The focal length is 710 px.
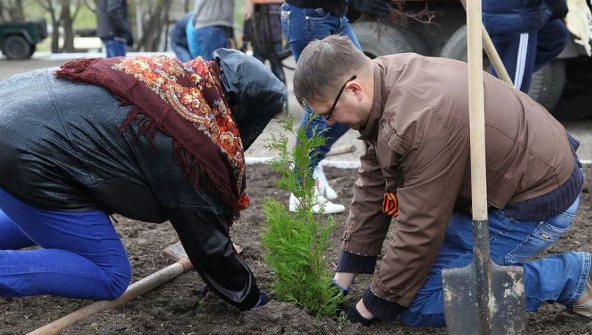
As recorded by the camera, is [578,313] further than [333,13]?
No

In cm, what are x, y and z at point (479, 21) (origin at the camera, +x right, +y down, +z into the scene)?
(62, -49, 238)

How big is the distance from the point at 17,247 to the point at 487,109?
83.9 inches

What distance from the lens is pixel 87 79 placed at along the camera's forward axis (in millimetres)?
2554

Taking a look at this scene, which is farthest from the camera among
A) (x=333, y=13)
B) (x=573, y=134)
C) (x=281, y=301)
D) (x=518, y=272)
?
(x=573, y=134)

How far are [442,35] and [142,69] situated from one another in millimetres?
5871

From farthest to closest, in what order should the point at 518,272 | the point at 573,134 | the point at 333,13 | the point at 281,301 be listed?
the point at 573,134, the point at 333,13, the point at 281,301, the point at 518,272

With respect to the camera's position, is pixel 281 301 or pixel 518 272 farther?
pixel 281 301

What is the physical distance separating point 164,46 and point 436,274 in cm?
2430

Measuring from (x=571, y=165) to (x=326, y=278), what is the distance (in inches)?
39.7

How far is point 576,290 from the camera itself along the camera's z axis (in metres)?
2.64

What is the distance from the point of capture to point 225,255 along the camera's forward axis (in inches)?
104

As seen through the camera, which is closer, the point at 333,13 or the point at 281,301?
the point at 281,301

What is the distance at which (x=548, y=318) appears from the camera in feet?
9.22

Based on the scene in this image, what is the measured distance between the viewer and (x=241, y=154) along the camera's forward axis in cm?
262

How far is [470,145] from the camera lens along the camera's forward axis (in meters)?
2.34

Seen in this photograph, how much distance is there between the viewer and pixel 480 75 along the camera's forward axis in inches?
90.5

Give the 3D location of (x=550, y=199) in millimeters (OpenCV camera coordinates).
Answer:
(925, 116, 2559)

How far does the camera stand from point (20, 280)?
8.63 ft

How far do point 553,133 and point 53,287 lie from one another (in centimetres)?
195

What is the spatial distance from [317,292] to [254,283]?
0.25 meters

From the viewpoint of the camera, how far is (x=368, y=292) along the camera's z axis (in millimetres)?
2690

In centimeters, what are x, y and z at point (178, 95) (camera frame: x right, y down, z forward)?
(-41, -25, 250)
